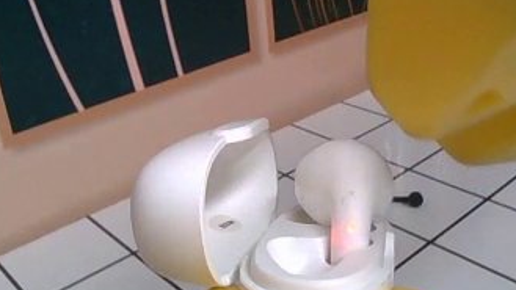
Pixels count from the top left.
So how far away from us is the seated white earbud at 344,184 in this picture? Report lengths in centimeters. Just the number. 9.8
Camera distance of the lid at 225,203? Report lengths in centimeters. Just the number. 9.4
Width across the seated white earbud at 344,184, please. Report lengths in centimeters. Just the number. 1.5
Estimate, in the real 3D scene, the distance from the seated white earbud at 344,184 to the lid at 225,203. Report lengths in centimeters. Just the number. 1.9
